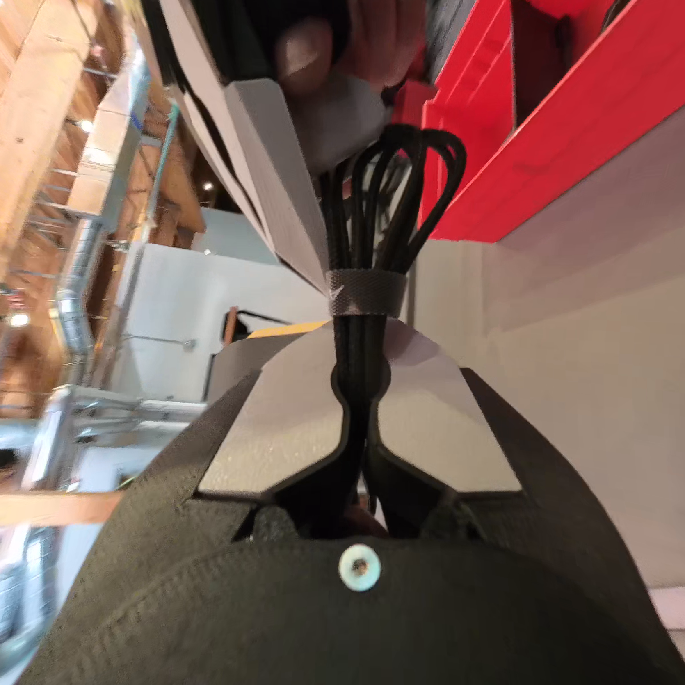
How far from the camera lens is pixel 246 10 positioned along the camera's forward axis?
0.298 ft

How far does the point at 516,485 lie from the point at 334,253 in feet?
0.246

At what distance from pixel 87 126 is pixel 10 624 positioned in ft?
15.340

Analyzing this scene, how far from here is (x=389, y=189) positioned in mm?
763

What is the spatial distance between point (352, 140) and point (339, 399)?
0.086 m

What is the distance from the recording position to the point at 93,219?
3179mm

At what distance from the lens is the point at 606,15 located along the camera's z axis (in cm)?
26.1

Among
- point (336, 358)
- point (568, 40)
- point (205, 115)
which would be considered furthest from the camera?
point (568, 40)

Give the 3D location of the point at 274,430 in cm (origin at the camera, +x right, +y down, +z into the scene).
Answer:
(-1.5, 2.0, 7.7)

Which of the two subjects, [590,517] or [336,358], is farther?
[336,358]

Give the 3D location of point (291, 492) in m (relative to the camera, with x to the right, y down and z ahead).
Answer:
(-0.010, 0.029, 0.066)

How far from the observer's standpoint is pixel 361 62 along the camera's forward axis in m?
0.127

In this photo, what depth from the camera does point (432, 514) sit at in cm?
5.9

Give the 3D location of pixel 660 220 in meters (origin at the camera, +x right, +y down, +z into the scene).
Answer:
(0.234, -0.089, 0.227)

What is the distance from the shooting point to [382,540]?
52 millimetres

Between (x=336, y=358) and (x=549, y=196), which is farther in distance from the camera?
(x=549, y=196)

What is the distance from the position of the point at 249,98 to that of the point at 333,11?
0.043 m

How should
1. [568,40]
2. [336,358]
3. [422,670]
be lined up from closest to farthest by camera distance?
[422,670]
[336,358]
[568,40]

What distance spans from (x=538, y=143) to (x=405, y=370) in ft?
0.884

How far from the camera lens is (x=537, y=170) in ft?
0.928

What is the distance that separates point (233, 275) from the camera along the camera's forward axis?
5.007 metres

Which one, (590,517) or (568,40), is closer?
(590,517)

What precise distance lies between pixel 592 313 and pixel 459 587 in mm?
308
